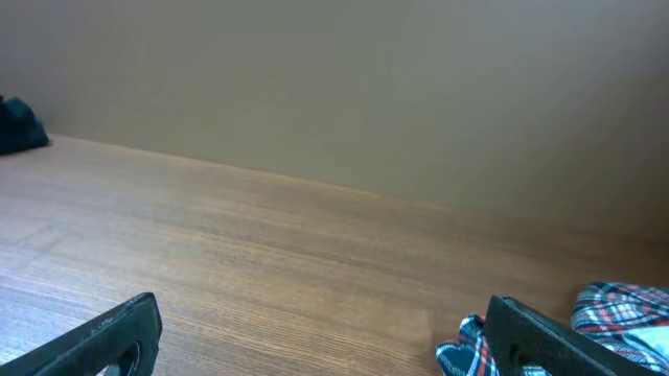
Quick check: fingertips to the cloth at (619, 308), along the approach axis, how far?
around 186 mm

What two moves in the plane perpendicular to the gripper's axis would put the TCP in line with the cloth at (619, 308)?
right by 288 mm, then down by 179 mm

